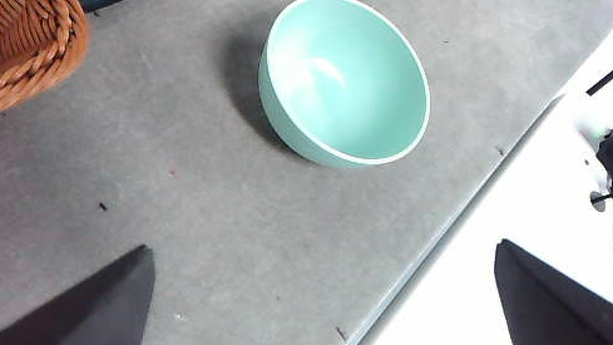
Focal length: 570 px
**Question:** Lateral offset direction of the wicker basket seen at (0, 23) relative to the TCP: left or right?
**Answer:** left

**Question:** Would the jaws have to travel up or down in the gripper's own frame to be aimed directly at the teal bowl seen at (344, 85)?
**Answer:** down

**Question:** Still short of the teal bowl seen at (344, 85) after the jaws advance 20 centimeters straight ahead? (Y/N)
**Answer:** Y

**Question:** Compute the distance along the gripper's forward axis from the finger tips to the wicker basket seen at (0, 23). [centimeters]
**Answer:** 19.0 centimeters

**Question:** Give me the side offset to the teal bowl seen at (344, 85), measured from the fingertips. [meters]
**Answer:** right: 0.012 meters

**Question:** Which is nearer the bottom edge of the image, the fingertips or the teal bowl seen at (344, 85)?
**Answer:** the fingertips

